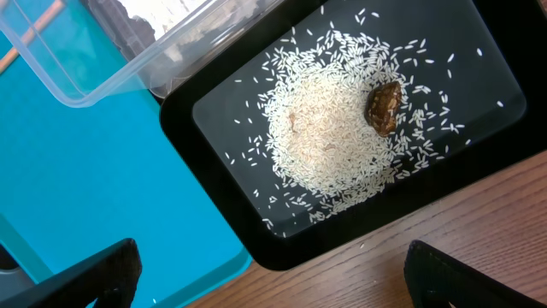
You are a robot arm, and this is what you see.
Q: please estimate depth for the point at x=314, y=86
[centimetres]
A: Somewhere near 24.3 centimetres.
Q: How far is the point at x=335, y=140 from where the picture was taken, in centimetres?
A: Roughly 25.0 centimetres from the viewpoint.
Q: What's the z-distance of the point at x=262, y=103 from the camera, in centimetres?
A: I'd estimate 25.7 centimetres.
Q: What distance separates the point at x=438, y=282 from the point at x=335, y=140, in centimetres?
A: I'd say 18.0 centimetres.
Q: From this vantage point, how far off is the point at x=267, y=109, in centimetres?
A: Maybe 25.7 centimetres.
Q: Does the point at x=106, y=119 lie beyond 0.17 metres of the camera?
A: yes
